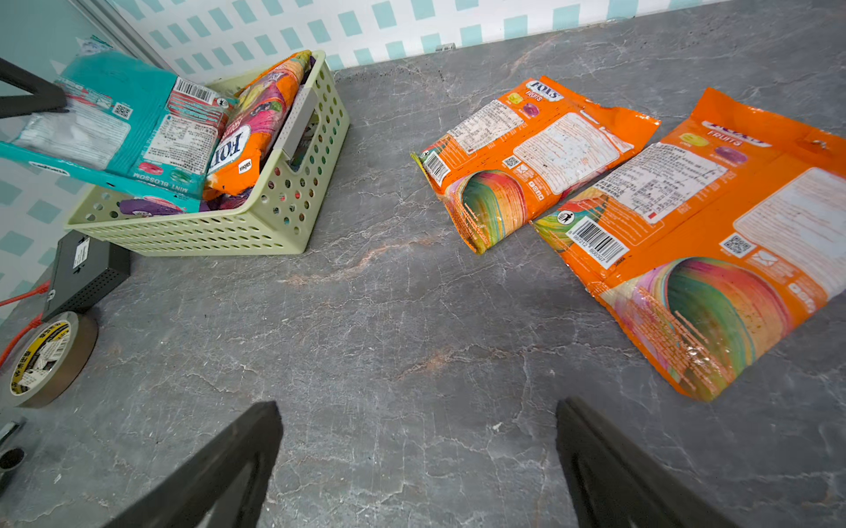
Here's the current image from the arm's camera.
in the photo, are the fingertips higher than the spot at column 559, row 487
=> yes
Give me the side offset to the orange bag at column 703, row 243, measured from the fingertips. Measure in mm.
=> 176 millimeters right
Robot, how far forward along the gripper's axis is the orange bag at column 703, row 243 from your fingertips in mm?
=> ~106 millimeters
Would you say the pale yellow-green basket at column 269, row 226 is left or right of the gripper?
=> left
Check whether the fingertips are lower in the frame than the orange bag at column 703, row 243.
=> yes
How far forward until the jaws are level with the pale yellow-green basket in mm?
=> ~186 millimeters
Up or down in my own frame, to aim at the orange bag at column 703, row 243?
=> up
